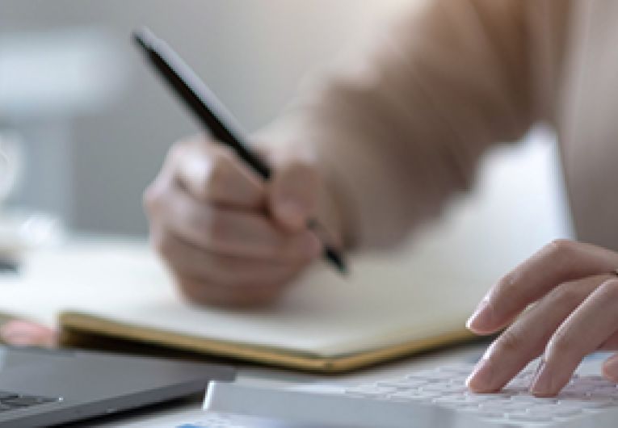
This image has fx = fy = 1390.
Q1. I'm curious how wide the black pen near [208, 111] is. Answer in centimeters. Leave out the unit.
A1. 1.1

Q2. Estimate the physical length of the black pen near [208, 111] from the picture. Answer in centimeters. Leave out the unit.
A2. 13.4

Q3. Give the depth of the open notebook near [275, 332] relative to the camera. Answer in centimeters. Leave out the unit.
A3. 53.5

